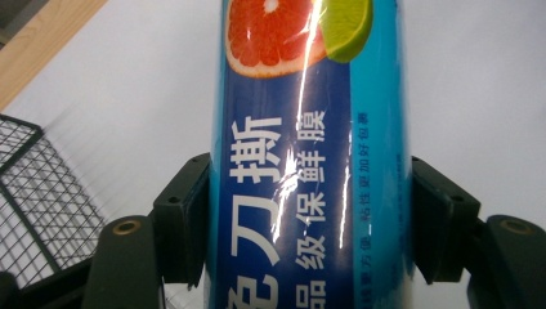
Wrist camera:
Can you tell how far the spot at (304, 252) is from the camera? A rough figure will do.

0.06 m.

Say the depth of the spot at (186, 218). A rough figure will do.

0.07 m.

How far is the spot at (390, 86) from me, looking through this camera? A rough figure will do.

0.07 m.

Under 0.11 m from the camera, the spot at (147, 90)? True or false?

False.

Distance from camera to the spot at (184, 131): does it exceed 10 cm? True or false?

True.

